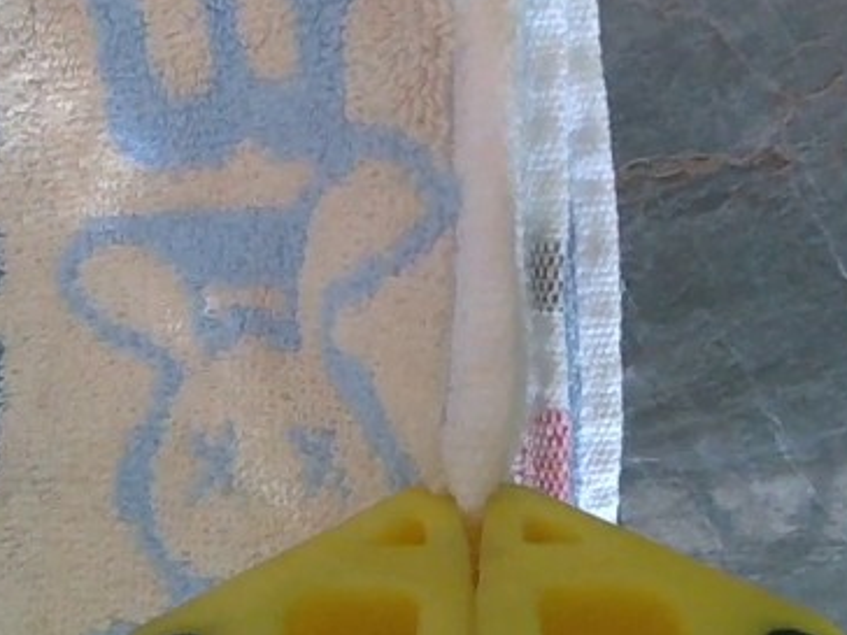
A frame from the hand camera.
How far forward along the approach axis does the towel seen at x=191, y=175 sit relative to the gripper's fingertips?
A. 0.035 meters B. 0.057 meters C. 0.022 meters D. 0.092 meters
A
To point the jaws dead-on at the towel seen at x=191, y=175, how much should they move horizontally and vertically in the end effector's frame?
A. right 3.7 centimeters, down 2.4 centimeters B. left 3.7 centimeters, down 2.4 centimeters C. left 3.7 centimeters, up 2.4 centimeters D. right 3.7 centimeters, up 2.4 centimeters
C
